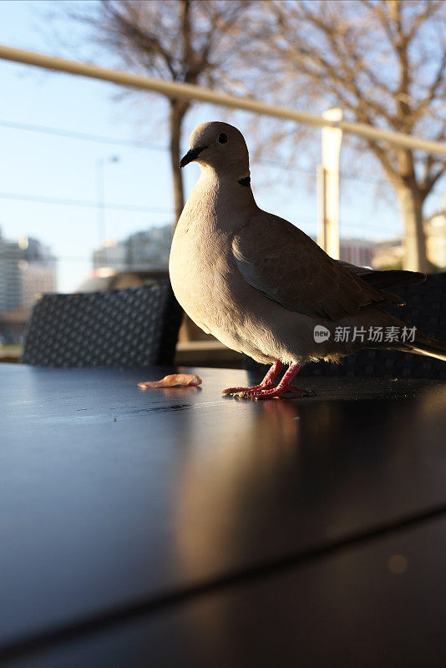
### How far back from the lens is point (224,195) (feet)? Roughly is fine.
6 feet

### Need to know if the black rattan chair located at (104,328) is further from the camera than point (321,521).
yes

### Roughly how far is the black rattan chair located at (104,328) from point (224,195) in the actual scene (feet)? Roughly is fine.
4 feet

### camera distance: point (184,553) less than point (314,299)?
yes

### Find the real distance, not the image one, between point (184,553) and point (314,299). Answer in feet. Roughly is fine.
3 feet

